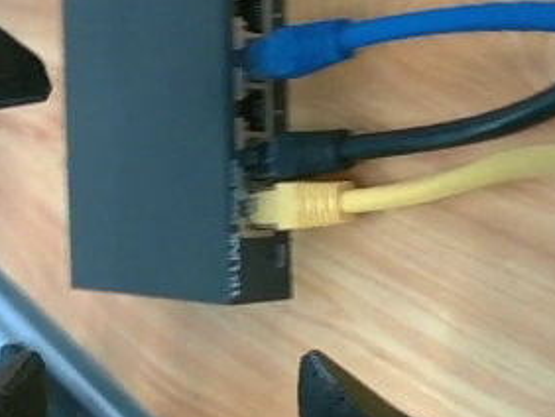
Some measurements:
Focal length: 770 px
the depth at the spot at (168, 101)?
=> 10 inches
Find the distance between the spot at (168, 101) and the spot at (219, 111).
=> 1 inch
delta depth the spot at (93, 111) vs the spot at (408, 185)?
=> 3 inches
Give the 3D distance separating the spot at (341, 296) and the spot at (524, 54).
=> 3 inches
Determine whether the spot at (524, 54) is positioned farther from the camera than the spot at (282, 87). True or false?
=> False
